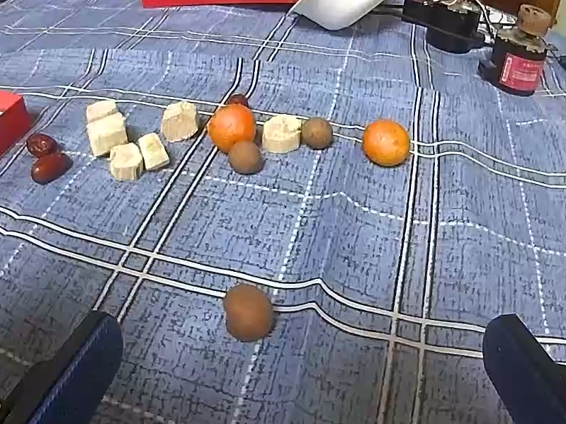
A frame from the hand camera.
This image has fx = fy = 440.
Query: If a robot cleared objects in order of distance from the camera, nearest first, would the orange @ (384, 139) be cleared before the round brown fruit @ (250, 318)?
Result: No
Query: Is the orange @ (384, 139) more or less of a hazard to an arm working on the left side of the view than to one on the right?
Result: Less
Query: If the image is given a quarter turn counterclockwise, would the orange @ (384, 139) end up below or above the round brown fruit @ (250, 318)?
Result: Above
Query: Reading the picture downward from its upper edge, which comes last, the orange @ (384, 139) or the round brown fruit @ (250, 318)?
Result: The round brown fruit
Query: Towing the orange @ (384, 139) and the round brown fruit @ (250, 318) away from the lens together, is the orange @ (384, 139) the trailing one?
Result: No
